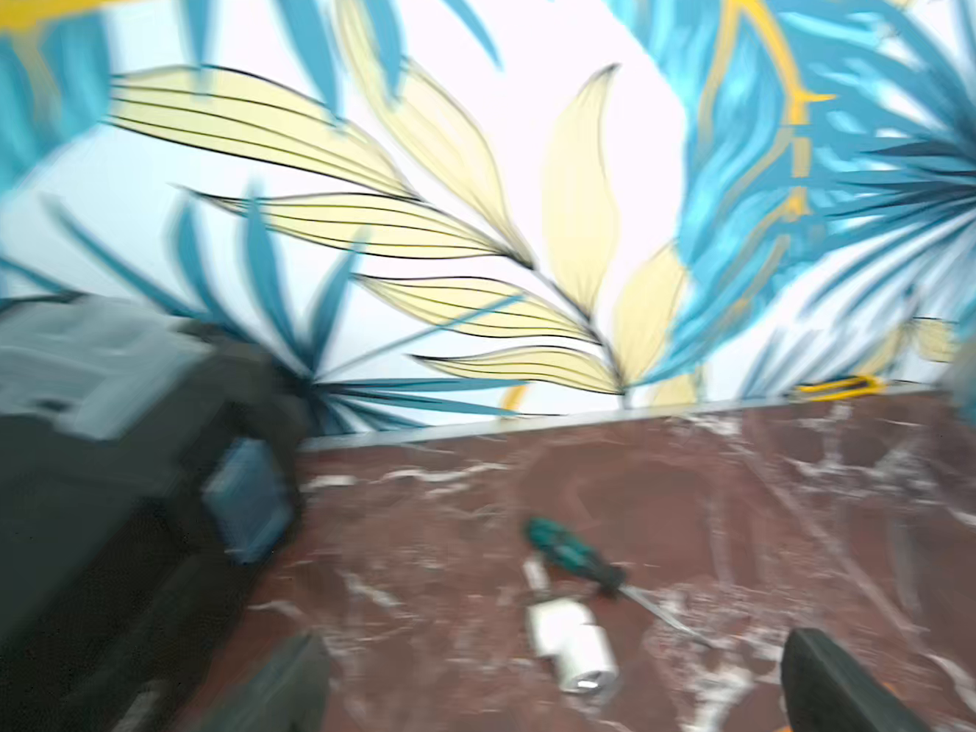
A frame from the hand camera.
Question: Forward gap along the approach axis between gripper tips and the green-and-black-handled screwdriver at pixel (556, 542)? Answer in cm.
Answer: about 25.9cm

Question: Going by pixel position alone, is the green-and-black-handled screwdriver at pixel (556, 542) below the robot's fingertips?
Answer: no

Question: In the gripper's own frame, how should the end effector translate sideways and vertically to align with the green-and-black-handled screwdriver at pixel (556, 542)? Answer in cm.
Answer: right by 0.3cm; down by 23.2cm

